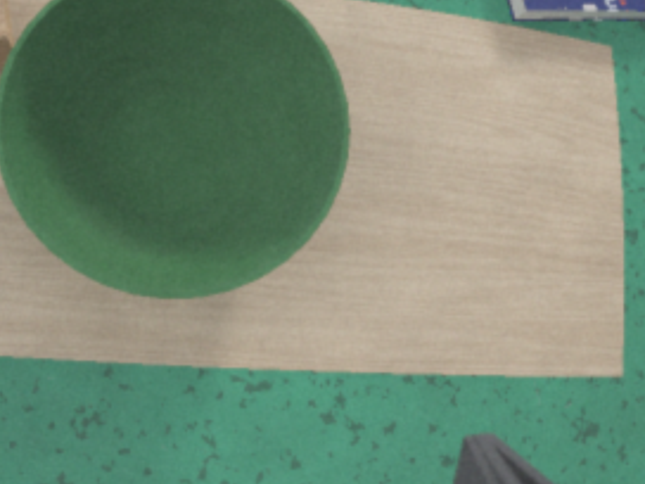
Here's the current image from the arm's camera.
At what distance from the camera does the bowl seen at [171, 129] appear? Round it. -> Roughly 15 in.
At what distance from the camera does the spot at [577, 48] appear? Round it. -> Roughly 18 in.
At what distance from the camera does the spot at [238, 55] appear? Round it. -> Roughly 15 in.
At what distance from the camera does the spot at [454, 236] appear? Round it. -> Roughly 16 in.
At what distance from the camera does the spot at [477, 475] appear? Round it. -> Roughly 4 in.
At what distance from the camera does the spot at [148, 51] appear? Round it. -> Roughly 15 in.
